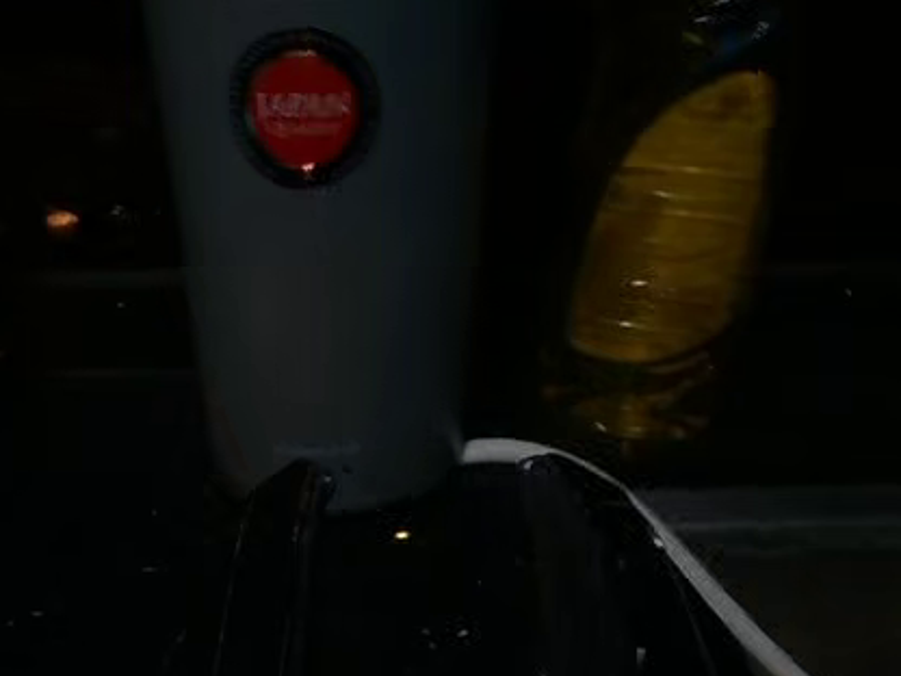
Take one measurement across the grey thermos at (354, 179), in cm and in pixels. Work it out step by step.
Actual size ≈ 10.3 cm
Endpoints: (174, 179), (477, 179)
Size in the image = 477 - 174 = 303 px
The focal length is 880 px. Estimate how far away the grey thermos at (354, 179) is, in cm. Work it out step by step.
Distance = focal length · actual size / size in the image = 880 · 10.3 / 303 = 29.9 cm
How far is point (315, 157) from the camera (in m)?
0.27
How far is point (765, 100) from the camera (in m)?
0.35
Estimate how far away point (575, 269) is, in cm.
38.9
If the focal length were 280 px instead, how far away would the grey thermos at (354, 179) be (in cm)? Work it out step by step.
Distance = focal length · actual size / size in the image = 280 · 10.3 / 303 = 9.5 cm
